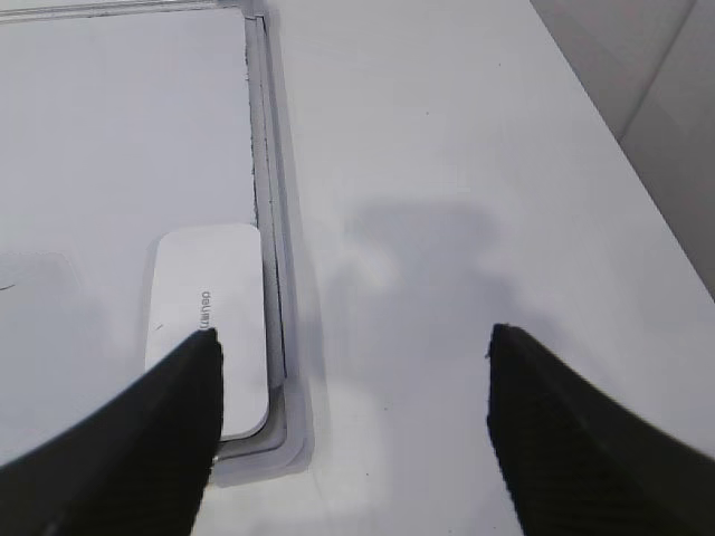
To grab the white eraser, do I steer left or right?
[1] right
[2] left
2
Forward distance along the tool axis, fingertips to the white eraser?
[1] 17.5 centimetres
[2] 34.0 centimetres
1
